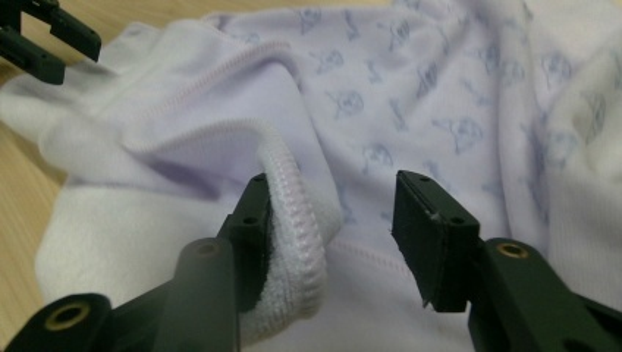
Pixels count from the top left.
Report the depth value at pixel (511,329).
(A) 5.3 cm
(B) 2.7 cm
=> A
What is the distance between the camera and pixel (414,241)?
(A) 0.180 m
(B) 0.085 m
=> B
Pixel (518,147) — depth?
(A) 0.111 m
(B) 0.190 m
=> B
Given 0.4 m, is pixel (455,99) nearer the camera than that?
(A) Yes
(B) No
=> A
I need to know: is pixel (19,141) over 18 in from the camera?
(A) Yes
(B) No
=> B
